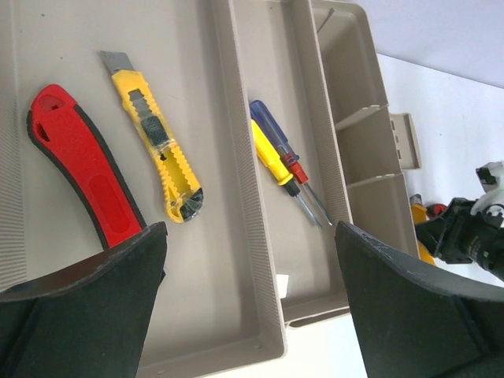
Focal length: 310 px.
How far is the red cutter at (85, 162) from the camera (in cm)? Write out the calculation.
True size ≈ 3.3 cm
Opposite edges: (66, 176), (108, 148)
Size in the image = √((108 − 66)² + (176 − 148)²) = 50 px
Depth = focal length × true size ÷ size in the image = 310 × 3.3 ÷ 50 = 20.5 cm
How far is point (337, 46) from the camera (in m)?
0.507
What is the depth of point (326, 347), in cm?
46.4
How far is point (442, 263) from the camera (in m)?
0.557
